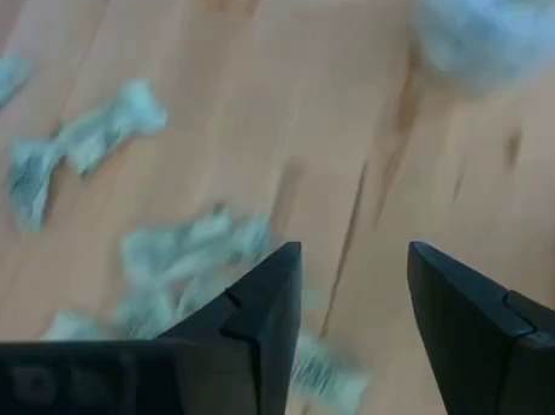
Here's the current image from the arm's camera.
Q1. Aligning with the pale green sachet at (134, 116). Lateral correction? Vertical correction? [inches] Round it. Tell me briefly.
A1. About 5 in to the left and 1 in up.

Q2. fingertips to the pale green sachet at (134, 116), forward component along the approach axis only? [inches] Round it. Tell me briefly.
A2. 5 in or so.

